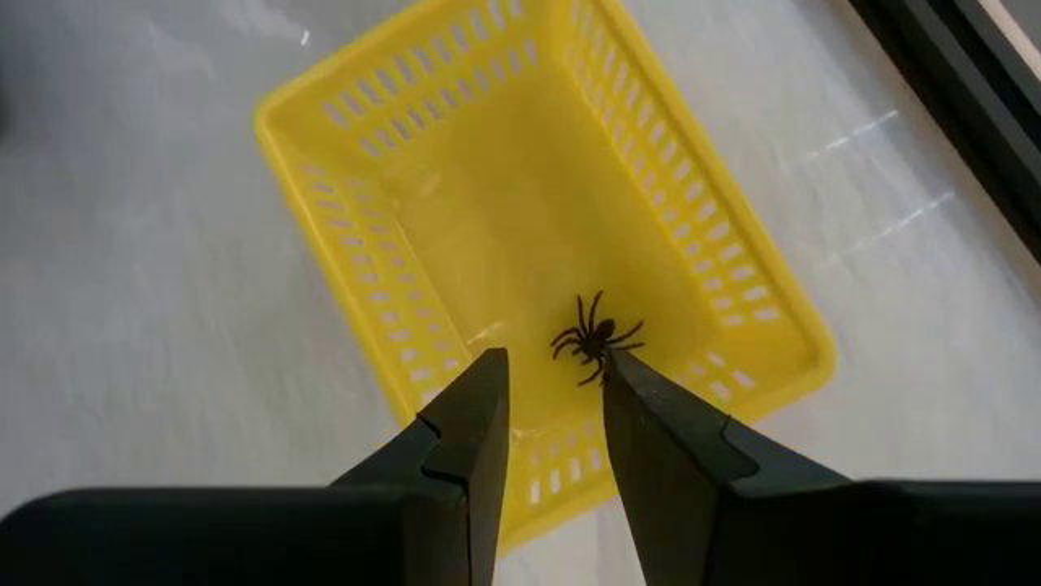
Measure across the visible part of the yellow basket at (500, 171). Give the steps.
Physical span ≈ 11.3 cm
Edge pixels: (357, 333), (709, 146)
Span in the image = sqrt((709 - 357)^2 + (333 - 146)^2) = 399 px
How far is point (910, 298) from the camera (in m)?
0.189
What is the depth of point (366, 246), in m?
0.183
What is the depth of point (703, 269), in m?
0.181
